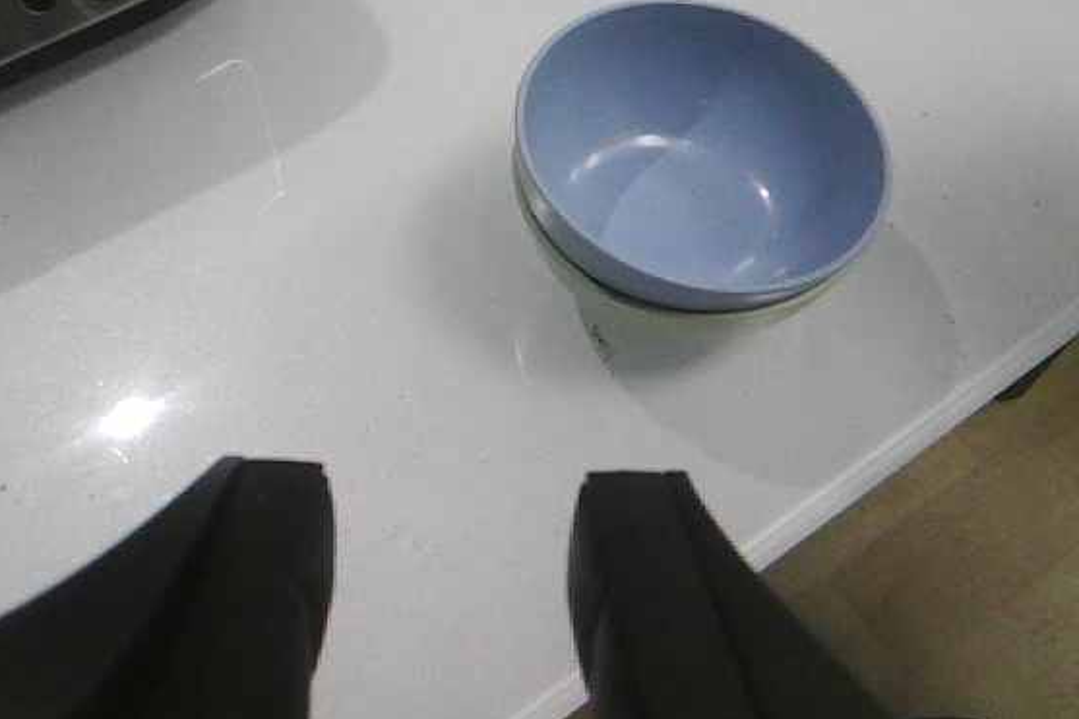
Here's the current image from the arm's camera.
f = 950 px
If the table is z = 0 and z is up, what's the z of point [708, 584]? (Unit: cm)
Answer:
Its height is 24 centimetres.
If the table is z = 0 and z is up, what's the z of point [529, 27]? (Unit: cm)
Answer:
Its height is 0 centimetres.
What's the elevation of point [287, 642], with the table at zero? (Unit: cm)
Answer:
Its height is 25 centimetres.
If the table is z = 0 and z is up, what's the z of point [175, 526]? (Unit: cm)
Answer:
It's 24 centimetres up.
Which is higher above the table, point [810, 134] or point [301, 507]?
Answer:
It's point [301, 507].
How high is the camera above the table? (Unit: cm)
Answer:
It's 34 centimetres up.
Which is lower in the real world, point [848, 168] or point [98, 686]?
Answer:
Point [848, 168] is lower.
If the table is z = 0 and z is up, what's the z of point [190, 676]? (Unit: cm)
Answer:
It's 25 centimetres up.
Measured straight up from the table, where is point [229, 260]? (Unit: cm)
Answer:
It's 0 centimetres up.
